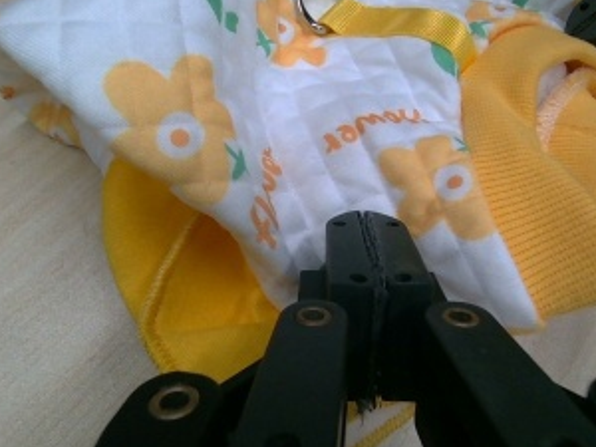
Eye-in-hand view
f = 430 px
Query: Camera distance of the garment at 352,140?
[A] 0.199 m
[B] 0.101 m
[C] 0.391 m
[D] 0.768 m
Result: B
Query: Camera distance of point 144,102?
[A] 0.077 m
[B] 0.035 m
Result: A
Query: Camera distance of point 219,247?
[A] 0.097 m
[B] 0.060 m
Result: A
Query: Camera distance of point 181,34?
[A] 0.361 m
[B] 0.083 m
[C] 0.173 m
[D] 0.755 m
Result: B
Query: Camera distance of point 398,374?
[A] 0.076 m
[B] 0.018 m
[C] 0.037 m
Result: A
Query: Camera distance of point 48,255?
[A] 0.214 m
[B] 0.114 m
[C] 0.060 m
Result: B
Query: Which is further into the scene, point 40,58 or point 60,217?
[A] point 40,58
[B] point 60,217
Result: B
